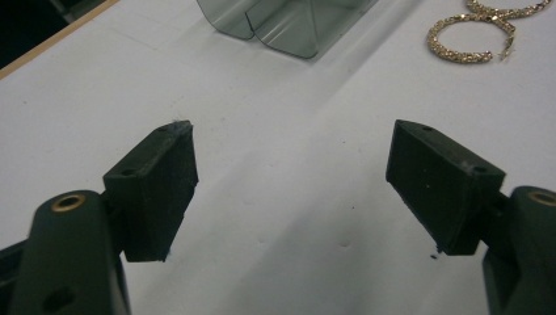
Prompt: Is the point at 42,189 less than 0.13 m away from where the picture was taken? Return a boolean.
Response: false

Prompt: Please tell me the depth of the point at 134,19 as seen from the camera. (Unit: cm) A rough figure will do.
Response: roughly 31 cm

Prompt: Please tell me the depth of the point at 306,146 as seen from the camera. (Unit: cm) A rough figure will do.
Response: roughly 15 cm

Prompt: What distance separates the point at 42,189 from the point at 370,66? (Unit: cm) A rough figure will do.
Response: roughly 22 cm

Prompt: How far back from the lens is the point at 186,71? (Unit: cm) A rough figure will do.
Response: roughly 22 cm

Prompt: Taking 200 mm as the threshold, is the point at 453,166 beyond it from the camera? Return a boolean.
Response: false

